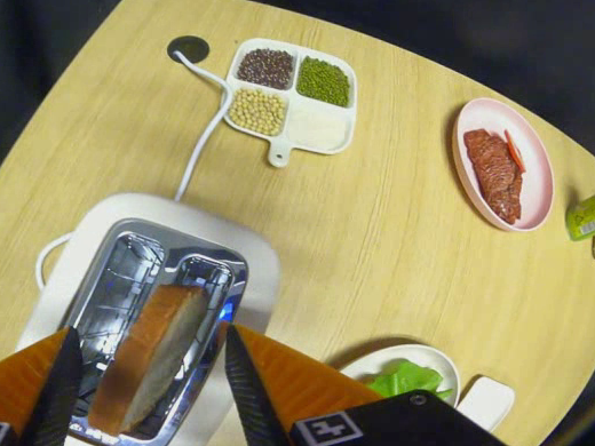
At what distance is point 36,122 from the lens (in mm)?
368

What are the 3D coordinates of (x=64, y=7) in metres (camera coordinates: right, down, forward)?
(-0.465, -0.549, 0.572)

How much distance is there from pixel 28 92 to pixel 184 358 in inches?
33.75

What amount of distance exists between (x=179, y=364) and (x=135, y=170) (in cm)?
28.1

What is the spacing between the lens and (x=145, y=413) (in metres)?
0.155

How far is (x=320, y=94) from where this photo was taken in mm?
445

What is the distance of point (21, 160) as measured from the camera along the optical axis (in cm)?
34.9

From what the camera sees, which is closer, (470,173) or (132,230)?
(132,230)

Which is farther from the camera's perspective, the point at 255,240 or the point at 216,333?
the point at 255,240

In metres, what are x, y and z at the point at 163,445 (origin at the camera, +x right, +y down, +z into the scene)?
(-0.058, 0.147, 0.168)

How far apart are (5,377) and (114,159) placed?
0.350m

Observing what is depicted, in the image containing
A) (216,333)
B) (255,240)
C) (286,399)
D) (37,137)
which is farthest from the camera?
(37,137)

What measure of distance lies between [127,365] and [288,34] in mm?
530

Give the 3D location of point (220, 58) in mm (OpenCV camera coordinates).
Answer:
(-90, -252, 453)

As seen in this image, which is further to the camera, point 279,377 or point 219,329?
point 219,329

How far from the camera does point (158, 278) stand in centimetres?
20.1

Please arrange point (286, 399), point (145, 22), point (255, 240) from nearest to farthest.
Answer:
1. point (286, 399)
2. point (255, 240)
3. point (145, 22)

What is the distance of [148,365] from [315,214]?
299 millimetres

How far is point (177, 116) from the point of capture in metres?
0.413

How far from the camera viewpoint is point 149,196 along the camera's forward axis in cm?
21.0

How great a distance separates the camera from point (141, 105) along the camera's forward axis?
1.332 feet

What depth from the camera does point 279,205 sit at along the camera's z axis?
40.7 centimetres

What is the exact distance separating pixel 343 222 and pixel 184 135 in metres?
0.214
